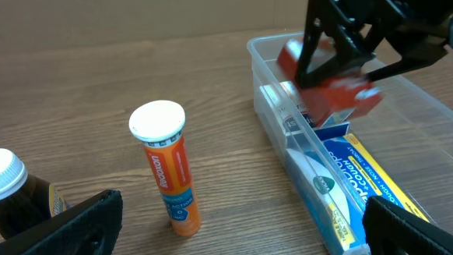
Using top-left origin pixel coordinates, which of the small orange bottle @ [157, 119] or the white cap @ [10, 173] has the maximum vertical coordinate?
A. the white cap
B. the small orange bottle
A.

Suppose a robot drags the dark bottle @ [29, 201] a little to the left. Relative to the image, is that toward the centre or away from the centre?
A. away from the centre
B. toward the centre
A.

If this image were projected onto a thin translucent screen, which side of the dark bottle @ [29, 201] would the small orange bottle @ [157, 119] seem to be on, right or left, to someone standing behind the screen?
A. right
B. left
B.

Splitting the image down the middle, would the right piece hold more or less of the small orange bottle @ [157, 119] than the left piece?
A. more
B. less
B.

